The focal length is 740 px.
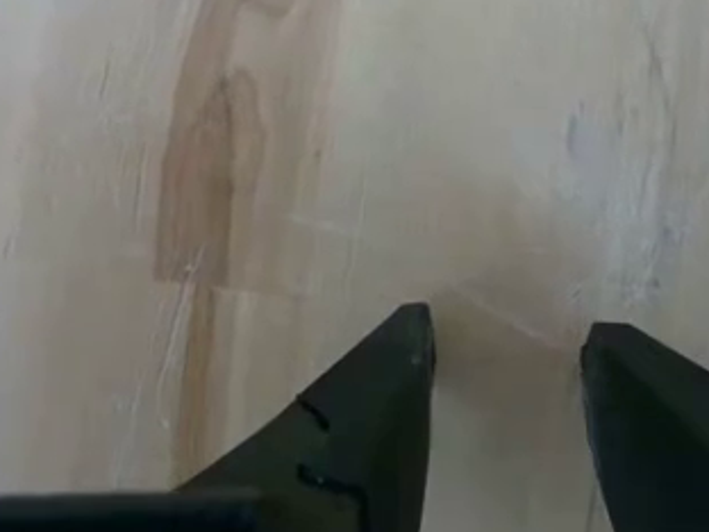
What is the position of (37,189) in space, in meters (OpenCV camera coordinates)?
(-0.044, -0.011, 0.109)

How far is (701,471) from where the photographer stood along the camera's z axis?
6.6 centimetres

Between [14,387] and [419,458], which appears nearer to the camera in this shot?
[419,458]

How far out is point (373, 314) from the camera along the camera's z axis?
10.6 cm

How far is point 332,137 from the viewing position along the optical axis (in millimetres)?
105

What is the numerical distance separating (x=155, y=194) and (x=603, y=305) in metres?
0.066

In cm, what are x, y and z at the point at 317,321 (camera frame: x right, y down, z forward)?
(-0.5, 0.8, 10.6)

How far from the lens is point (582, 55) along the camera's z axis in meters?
0.102

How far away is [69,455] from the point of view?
0.110 meters

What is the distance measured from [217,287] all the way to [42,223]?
26 millimetres

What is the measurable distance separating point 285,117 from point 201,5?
0.066ft

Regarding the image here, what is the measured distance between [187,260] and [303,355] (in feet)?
0.070

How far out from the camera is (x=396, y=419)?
7.4 centimetres

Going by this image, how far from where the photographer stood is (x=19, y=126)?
0.358 feet

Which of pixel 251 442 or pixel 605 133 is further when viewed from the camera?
pixel 605 133

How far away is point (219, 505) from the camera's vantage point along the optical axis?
3.8 centimetres

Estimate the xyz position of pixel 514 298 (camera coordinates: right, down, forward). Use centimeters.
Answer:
(2.3, 0.5, 10.4)

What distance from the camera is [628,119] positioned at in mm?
101

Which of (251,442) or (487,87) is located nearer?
(251,442)

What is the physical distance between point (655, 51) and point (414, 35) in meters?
0.035
